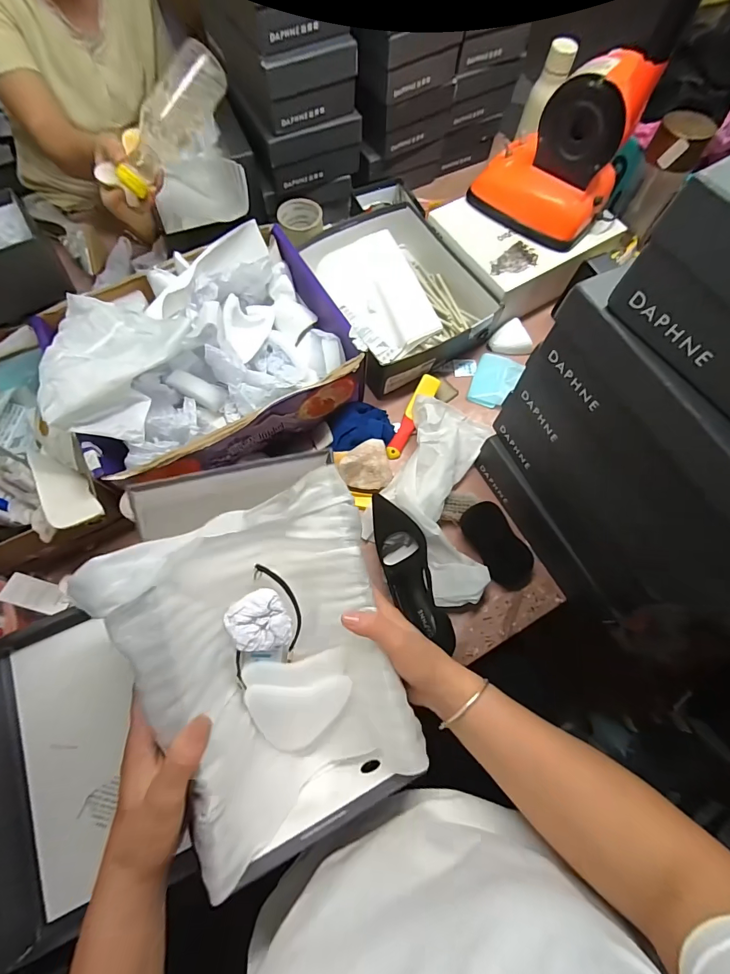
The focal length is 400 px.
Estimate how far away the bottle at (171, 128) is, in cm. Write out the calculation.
Edges: (214, 54), (127, 190)
Actual size ≈ 22.3 cm
Size in the image = √((214 − 127)² + (190 − 54)²) = 161 px
Distance = focal length × actual size ÷ size in the image = 400 × 22.3 ÷ 161 = 55.4 cm
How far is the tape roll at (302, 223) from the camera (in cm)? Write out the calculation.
Edges: (285, 201), (313, 238)
Actual size ≈ 9.0 cm
Size in the image = √((313 − 285)² + (238 − 201)²) = 46 px
Distance = focal length × actual size ÷ size in the image = 400 × 9.0 ÷ 46 = 78.3 cm
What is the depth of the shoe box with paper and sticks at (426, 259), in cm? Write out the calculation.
Edges: (363, 214), (443, 365)
Actual size ≈ 31.4 cm
Size in the image = √((443 − 363)² + (365 − 214)²) = 171 px
Distance = focal length × actual size ÷ size in the image = 400 × 31.4 ÷ 171 = 73.5 cm
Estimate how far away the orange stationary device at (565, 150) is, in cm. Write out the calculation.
Edges: (648, 59), (511, 230)
Actual size ≈ 35.1 cm
Size in the image = √((648 − 511)² + (230 − 59)²) = 219 px
Distance = focal length × actual size ÷ size in the image = 400 × 35.1 ÷ 219 = 64.1 cm
